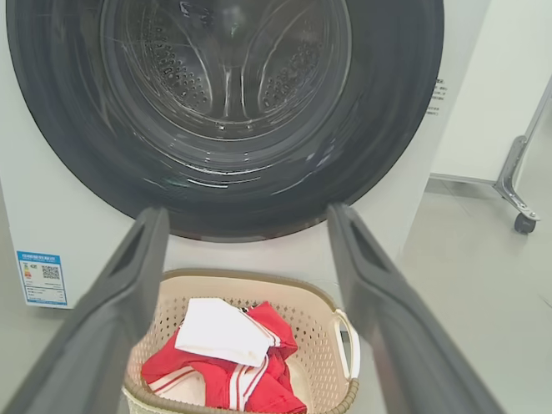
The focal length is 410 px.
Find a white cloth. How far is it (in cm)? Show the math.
Position in the image: (219, 334)
Edges: (183, 320), (279, 343)
Size in pixels = √((279 - 183)² + (343 - 320)²) = 99 px
True size ≈ 13.2 cm
Depth = focal length · true size / size in pixels = 410 · 13.2 / 99 = 54.7 cm
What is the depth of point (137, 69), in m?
0.539
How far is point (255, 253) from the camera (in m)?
0.634
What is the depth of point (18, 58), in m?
0.489
